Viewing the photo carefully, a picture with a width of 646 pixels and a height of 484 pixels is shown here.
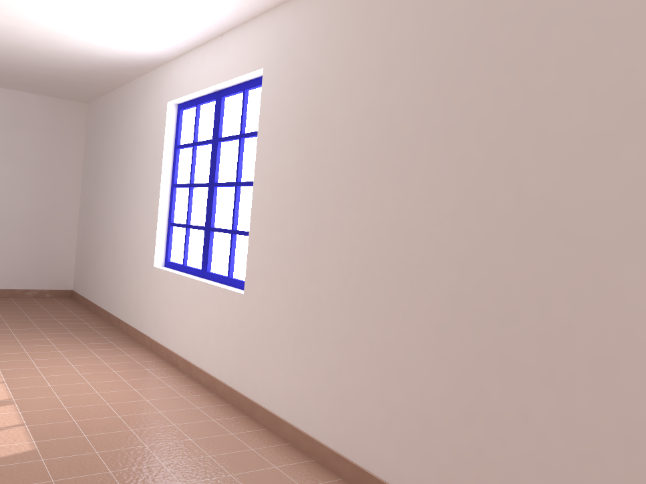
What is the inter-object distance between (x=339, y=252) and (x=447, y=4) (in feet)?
4.03

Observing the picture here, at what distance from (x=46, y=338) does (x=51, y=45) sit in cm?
250

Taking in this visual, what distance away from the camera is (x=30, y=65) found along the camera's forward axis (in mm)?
5737

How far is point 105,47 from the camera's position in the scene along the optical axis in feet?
16.0

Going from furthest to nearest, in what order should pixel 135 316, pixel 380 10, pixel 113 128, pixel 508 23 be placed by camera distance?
pixel 113 128
pixel 135 316
pixel 380 10
pixel 508 23

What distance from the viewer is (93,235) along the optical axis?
6.95 metres

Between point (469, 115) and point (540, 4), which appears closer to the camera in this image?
point (540, 4)

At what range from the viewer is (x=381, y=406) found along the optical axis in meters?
2.62

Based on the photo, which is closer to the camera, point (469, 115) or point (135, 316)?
point (469, 115)

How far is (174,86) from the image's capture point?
16.5 ft

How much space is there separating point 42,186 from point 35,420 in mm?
4875

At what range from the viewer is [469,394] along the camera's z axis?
2.22 meters

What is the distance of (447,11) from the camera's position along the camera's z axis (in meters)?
2.43

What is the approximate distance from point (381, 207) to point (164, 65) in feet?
11.1

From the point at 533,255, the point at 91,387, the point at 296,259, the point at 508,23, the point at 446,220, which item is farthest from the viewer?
the point at 91,387

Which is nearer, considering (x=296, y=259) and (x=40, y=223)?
(x=296, y=259)

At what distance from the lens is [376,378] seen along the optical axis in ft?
8.72

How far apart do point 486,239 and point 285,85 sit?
178 centimetres

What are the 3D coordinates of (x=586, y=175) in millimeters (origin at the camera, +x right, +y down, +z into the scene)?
(838, -213, 1883)

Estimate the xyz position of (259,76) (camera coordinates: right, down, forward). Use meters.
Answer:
(-0.42, -1.10, 3.94)

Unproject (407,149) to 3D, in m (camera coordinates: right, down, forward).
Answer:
(0.37, -0.41, 2.58)

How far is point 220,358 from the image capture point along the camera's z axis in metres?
3.97

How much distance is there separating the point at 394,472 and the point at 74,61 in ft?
15.4
